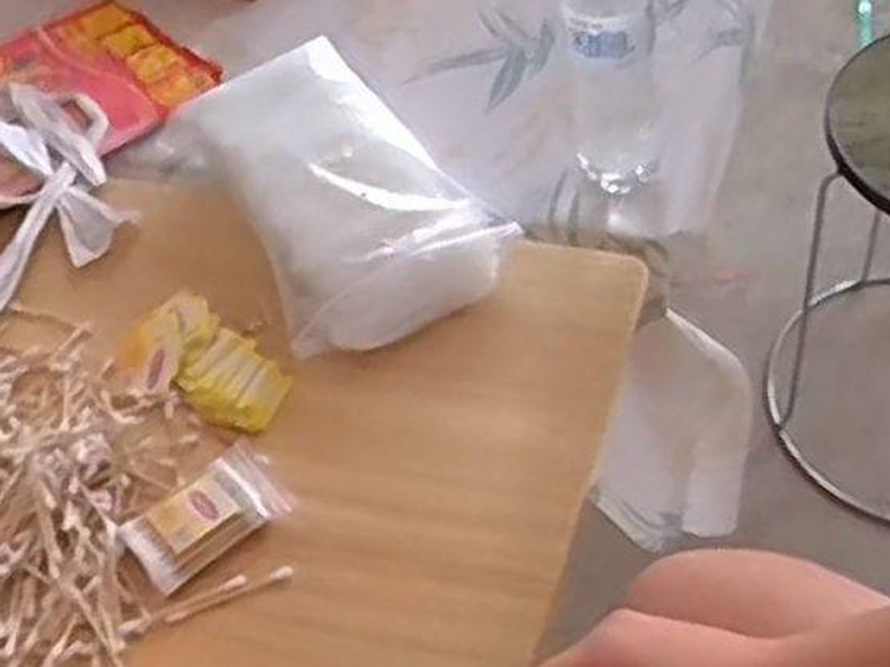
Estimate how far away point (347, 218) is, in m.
0.820
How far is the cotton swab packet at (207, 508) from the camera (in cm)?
71.4
